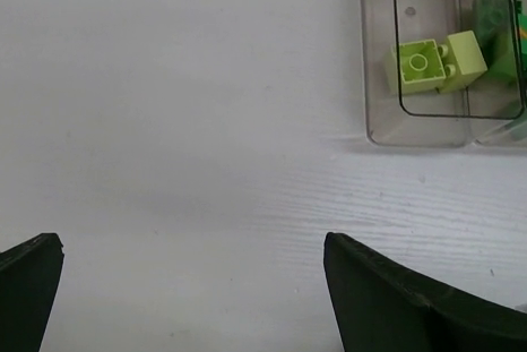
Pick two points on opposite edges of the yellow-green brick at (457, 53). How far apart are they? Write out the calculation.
True size ≈ 3.8 cm
Edges: (453, 35), (465, 87)
Size in pixels = √((465 - 453)² + (87 - 35)²) = 53 px
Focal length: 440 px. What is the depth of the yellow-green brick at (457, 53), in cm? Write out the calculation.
Depth = focal length × true size / size in pixels = 440 × 3.8 / 53 = 31.5 cm
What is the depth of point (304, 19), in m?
0.35
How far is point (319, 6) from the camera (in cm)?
35.2
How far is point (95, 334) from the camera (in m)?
0.30
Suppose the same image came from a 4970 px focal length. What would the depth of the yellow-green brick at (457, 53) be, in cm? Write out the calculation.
Depth = focal length × true size / size in pixels = 4970 × 3.8 / 53 = 356.3 cm
